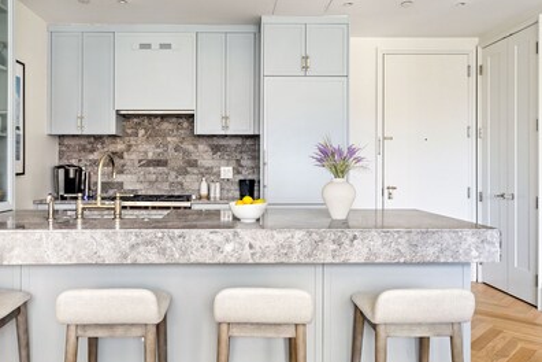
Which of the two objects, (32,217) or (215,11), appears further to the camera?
(215,11)

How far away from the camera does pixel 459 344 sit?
203cm

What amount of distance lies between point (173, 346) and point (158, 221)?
611 millimetres

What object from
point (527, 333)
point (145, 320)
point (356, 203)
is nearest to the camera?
point (145, 320)

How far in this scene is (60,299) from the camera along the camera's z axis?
1827 millimetres

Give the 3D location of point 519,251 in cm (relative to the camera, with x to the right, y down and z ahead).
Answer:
(225, 64, 462)

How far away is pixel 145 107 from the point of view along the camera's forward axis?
445 cm

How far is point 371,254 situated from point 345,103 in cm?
237

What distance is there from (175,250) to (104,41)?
3051 millimetres

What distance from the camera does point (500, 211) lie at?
4.90 m

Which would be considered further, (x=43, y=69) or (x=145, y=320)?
(x=43, y=69)

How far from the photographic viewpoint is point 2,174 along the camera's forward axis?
2862mm

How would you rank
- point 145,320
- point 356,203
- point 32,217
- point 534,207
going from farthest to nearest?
point 356,203 > point 534,207 > point 32,217 > point 145,320

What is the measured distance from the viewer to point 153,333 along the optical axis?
188 centimetres

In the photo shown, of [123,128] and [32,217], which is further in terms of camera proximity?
[123,128]

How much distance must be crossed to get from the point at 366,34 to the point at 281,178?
6.08 feet

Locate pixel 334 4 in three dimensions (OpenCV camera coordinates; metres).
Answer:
(0.52, -1.46, 4.01)

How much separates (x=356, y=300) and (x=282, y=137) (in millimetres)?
2271

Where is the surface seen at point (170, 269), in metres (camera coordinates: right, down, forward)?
(-0.49, 0.43, 2.30)

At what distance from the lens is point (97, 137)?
471 centimetres

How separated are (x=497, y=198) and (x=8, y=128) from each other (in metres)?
4.39

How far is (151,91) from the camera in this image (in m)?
4.45

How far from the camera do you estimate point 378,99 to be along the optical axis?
5.15 meters
